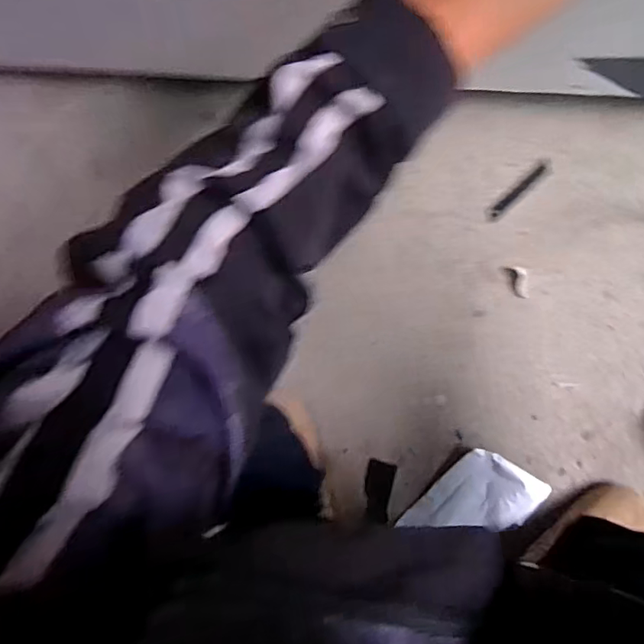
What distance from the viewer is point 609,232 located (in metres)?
0.602

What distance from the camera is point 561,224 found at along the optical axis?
61.8 cm

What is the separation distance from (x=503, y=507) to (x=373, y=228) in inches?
14.44

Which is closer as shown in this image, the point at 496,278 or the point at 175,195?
the point at 175,195

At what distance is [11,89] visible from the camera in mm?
818

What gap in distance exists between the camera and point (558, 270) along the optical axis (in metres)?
0.617

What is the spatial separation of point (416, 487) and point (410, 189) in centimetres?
36.1

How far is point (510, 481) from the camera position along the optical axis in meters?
0.625

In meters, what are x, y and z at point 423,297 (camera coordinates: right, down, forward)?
(0.129, -0.030, 0.658)

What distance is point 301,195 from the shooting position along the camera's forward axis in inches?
10.59

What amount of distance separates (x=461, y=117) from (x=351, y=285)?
24.5 centimetres

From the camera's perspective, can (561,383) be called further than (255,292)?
Yes

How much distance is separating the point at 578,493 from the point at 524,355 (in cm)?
17.0

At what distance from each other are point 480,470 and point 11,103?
0.791 metres

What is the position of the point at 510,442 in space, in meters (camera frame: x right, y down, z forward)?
(0.228, 0.145, 0.628)

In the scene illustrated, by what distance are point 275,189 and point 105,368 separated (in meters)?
0.106

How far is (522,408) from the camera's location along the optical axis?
24.65 inches

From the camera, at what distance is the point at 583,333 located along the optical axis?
1.993 feet

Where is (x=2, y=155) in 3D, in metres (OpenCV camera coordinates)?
(-0.426, -0.231, 0.824)

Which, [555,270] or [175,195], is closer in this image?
[175,195]

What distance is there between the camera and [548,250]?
620 millimetres
